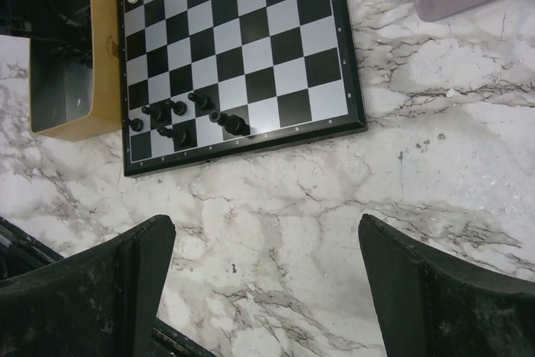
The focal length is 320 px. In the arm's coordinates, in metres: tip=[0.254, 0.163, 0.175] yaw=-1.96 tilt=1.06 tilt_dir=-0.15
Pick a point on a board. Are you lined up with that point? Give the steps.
Board: pixel (259, 53)
Going straight down, the gripper lands at: (338, 223)
Error right in the image ≈ -0.068 m
Error up in the image ≈ 0.168 m
Image right, in the arm's axes = (cos(yaw), sin(yaw)) = (cos(-1.96), sin(-1.96)) = (-0.379, -0.925)
Image up, in the arm's axes = (-sin(yaw), cos(yaw)) = (0.925, -0.379)
Move = error right × image right + error up × image up = -0.068 × (-0.379, -0.925) + 0.168 × (0.925, -0.379) = (0.181, -0.001) m
Goal = tip + move = (0.254, 0.163) + (0.181, -0.001) = (0.435, 0.162) m
Length of the move = √(0.181² + (-0.001)²) = 0.181 m
Lined up (within 0.02 m)? 0.181 ≥ 0.02, so no
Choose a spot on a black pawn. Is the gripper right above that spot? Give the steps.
Black pawn: pixel (135, 123)
Going straight down, the gripper lands at: (338, 223)
Error right in the image ≈ -0.227 m
Error up in the image ≈ 0.117 m
Image right, in the arm's axes = (cos(yaw), sin(yaw)) = (cos(-1.96), sin(-1.96)) = (-0.379, -0.925)
Image up, in the arm's axes = (-sin(yaw), cos(yaw)) = (0.925, -0.379)
Move = error right × image right + error up × image up = -0.227 × (-0.379, -0.925) + 0.117 × (0.925, -0.379) = (0.194, 0.166) m
Goal = tip + move = (0.254, 0.163) + (0.194, 0.166) = (0.448, 0.329) m
Length of the move = √(0.194² + 0.166²) = 0.255 m
Lined up (within 0.02 m)? 0.255 ≥ 0.02, so no
